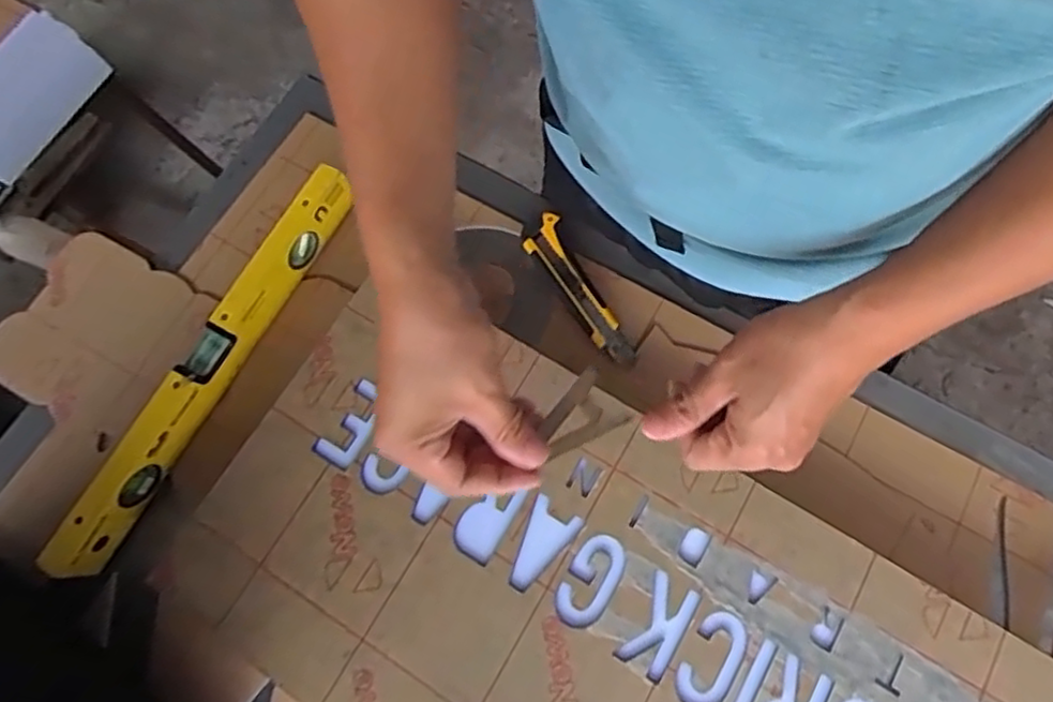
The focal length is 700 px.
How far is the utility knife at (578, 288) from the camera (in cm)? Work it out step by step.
Edges: (540, 214), (626, 365)
Actual span across the view ≈ 15.7 cm
Span in the image = √((626 - 540)² + (365 - 214)²) = 174 px
Distance from the camera = focal length · actual span / span in the image = 700 · 15.7 / 174 = 63.2 cm
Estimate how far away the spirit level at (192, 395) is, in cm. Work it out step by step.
Edges: (342, 176), (58, 578)
Actual span across the view ≈ 42.7 cm
Span in the image = √((342 - 58)² + (578 - 176)²) = 492 px
Distance from the camera = focal length · actual span / span in the image = 700 · 42.7 / 492 = 60.8 cm
